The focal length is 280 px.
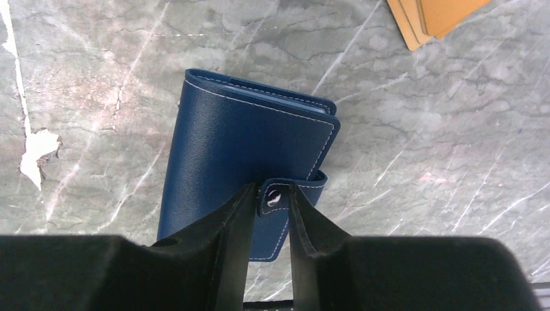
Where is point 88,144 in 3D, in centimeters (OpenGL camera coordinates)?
(-9.2, 0.4, -13.3)

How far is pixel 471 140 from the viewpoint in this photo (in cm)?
19.0

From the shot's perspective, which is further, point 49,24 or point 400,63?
point 400,63

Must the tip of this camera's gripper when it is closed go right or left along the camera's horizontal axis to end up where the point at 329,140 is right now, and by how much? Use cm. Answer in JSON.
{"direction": "right", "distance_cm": 3.1}

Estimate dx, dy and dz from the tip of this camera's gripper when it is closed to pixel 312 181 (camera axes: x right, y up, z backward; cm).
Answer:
(2.3, 0.4, -0.5)

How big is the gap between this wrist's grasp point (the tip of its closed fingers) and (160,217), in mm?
62

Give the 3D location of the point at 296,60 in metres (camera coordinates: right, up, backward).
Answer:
(0.008, 0.045, -0.136)

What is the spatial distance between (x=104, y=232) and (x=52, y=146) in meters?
0.058

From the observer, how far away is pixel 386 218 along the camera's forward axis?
211 millimetres

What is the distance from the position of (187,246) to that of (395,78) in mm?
136

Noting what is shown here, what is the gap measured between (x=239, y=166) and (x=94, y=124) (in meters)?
0.069

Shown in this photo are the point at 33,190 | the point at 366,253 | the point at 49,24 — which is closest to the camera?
the point at 366,253

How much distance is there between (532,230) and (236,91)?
12.49 inches

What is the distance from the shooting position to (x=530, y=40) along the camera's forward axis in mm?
160

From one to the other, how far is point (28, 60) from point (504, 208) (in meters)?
0.331

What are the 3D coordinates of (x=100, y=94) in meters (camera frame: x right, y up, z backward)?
(-0.079, 0.027, -0.123)

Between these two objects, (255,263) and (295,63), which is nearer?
(295,63)

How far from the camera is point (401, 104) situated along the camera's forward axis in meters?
0.162

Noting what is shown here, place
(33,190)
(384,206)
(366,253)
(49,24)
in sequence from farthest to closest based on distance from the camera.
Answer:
(384,206) > (33,190) > (49,24) > (366,253)

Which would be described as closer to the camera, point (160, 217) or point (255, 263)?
point (160, 217)

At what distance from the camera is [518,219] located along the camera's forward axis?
0.253 meters

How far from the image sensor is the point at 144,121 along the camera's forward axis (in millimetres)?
134

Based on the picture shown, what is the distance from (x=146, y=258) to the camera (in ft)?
0.125

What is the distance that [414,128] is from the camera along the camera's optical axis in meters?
0.173

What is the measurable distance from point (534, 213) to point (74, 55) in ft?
1.175

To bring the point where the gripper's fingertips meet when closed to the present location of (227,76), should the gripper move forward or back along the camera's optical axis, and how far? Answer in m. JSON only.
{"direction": "back", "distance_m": 0.018}

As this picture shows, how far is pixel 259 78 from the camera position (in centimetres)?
13.6
